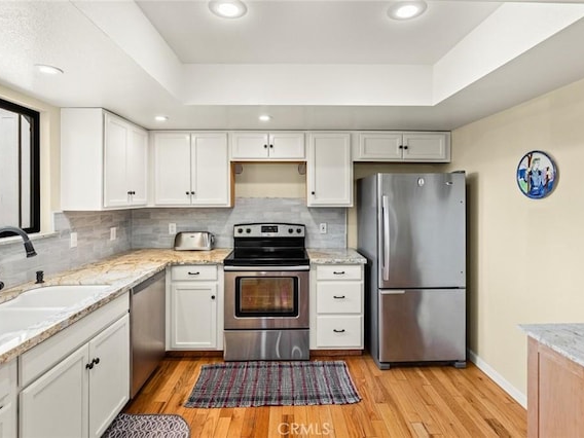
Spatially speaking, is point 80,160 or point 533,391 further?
point 80,160

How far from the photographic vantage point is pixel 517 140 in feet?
8.03

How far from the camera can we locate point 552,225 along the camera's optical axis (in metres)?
2.15

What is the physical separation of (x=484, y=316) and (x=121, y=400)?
2793mm

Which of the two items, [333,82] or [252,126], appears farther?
[252,126]

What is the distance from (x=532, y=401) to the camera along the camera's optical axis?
5.15 ft

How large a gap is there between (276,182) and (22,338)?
2.66 meters

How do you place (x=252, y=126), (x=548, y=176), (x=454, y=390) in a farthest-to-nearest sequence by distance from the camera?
(x=252, y=126), (x=454, y=390), (x=548, y=176)

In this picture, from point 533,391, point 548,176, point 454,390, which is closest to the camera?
point 533,391

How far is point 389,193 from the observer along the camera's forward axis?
112 inches

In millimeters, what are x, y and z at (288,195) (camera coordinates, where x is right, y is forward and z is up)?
(-38, 3672, 250)

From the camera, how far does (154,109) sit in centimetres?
260

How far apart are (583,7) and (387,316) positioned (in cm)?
229

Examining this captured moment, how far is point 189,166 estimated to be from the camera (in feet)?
11.0

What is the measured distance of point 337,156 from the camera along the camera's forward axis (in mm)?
3339

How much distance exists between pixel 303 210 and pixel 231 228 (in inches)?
31.5

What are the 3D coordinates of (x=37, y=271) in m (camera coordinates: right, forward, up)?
(-1.61, 2.15, -0.33)

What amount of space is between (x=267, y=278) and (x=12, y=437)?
1961mm

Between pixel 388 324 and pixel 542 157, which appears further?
pixel 388 324

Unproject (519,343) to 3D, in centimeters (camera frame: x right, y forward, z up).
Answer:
(163, 244, -89)

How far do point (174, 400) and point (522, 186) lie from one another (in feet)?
9.45

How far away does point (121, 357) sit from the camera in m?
2.13

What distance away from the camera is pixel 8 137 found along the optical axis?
218 cm
